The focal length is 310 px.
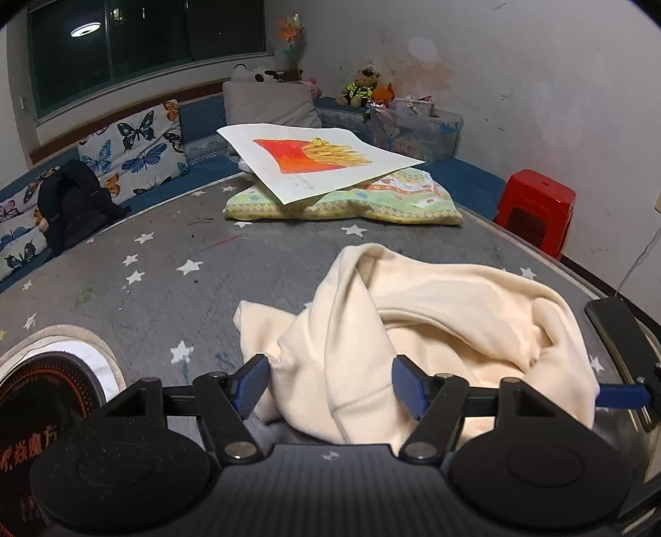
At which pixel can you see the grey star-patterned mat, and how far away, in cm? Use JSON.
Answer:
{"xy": [165, 273], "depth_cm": 31.2}

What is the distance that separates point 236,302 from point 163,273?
112 mm

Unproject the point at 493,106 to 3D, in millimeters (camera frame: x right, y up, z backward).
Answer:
(785, 857, -1139)

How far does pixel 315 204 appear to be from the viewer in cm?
36.9

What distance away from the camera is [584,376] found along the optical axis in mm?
144

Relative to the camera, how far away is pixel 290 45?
1779 millimetres

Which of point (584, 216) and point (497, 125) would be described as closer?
point (584, 216)

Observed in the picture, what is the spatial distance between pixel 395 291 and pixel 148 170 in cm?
159.0

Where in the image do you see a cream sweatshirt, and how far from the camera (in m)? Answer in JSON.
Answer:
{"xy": [417, 322], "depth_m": 0.191}

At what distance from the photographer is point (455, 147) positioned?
142.7cm

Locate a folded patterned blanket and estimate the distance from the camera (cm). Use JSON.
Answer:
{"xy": [372, 198], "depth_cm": 37.0}

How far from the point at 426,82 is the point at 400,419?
1743 mm

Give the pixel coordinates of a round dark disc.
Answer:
(50, 388)

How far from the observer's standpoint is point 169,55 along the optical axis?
1688 mm

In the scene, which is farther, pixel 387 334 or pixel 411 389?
pixel 387 334

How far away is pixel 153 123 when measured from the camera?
127.3 centimetres

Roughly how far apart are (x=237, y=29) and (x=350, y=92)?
1.400 metres

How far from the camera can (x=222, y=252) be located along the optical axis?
13.27 inches

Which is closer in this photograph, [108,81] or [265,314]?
[265,314]

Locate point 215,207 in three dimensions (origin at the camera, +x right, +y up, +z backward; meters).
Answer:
(-0.170, 0.116, -0.425)

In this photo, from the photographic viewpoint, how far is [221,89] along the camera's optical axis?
1.646m

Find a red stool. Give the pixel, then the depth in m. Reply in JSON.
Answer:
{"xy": [537, 207], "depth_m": 0.948}
